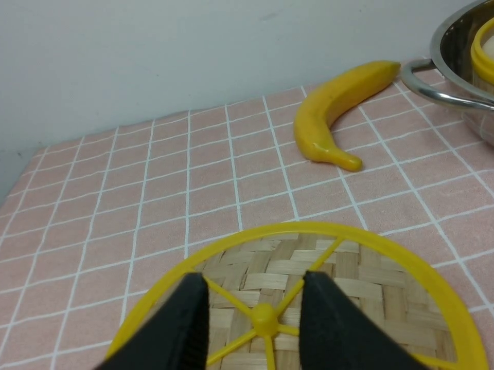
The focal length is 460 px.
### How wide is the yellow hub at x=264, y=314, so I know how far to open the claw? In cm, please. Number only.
1.4

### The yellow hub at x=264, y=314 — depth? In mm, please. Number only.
256

